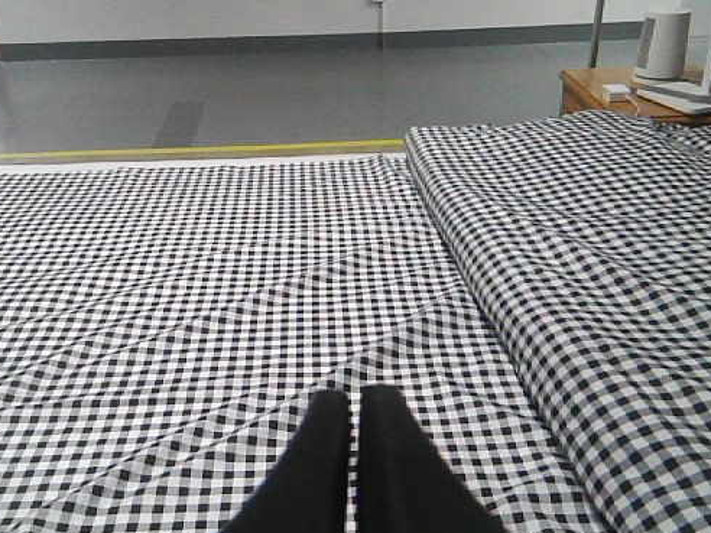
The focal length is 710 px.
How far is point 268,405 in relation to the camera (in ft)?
2.676

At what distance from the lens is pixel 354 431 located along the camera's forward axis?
9.9 cm

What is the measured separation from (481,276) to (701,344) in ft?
0.966

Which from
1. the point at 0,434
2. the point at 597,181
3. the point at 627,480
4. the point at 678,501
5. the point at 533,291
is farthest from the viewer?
the point at 597,181

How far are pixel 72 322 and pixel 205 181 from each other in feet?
1.727

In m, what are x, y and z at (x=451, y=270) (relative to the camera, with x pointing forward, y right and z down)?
(1.074, 0.145, 0.007)

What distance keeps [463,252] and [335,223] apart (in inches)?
10.98

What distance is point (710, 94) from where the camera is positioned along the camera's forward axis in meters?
1.798

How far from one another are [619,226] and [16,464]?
32.18 inches

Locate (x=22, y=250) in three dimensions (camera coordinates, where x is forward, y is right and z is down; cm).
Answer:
(118.0, -54.7, -2.6)

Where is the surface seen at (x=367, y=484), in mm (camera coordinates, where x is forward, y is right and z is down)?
(101, 2, 31)

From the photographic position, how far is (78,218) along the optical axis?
129.0 cm

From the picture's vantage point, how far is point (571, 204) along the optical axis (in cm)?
109.4

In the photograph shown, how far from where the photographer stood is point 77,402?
827mm

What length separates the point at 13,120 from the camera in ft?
12.249

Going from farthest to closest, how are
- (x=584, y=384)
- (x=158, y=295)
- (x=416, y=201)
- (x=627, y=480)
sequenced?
1. (x=416, y=201)
2. (x=158, y=295)
3. (x=584, y=384)
4. (x=627, y=480)

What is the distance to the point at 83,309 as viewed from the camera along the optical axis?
3.307 feet

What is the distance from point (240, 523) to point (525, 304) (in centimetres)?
81.5

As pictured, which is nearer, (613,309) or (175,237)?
(613,309)

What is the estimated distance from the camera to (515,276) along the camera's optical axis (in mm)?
916

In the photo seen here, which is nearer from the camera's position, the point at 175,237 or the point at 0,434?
the point at 0,434

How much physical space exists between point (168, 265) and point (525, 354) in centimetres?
58.6

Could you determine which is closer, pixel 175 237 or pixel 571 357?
pixel 571 357
